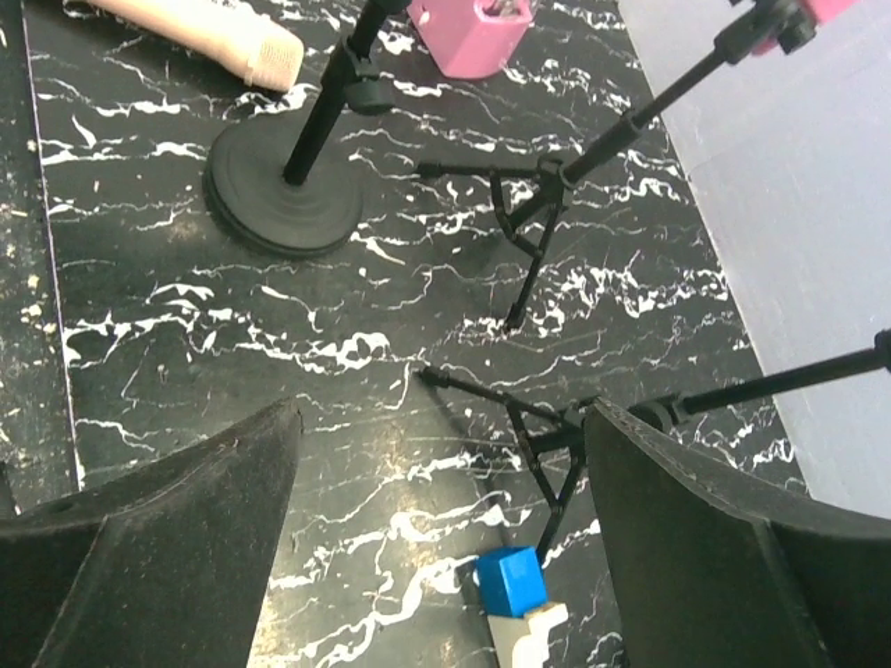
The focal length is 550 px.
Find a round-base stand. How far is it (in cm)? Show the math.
Location: (298, 221)
Edge pixels: (225, 131), (339, 244)
Size in the image = √((339 - 225)² + (244 - 131)²) = 161 px
Actual size ≈ 11.5 cm
Distance from the camera = focal length × actual size / size in the image = 550 × 11.5 / 161 = 39.3 cm
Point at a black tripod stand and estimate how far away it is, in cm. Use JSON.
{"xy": [670, 411], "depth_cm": 30.7}
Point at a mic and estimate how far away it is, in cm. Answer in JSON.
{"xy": [240, 38], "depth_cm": 38.8}
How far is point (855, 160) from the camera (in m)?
0.579
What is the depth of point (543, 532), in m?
0.429
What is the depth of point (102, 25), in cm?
37.7
